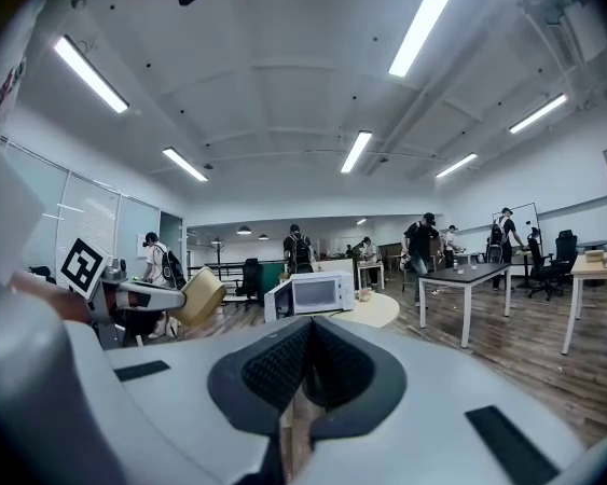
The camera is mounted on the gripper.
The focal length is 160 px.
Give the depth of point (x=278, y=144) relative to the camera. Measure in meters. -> about 3.58 m
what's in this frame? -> A wide-angle view past a gripper's dark jaws into a large room with a white microwave on a table, several people standing around, desks, office chairs and a wood-look floor.
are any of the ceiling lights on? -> Yes, several are lit.
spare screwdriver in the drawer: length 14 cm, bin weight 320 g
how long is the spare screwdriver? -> The spare screwdriver is 14 cm long.
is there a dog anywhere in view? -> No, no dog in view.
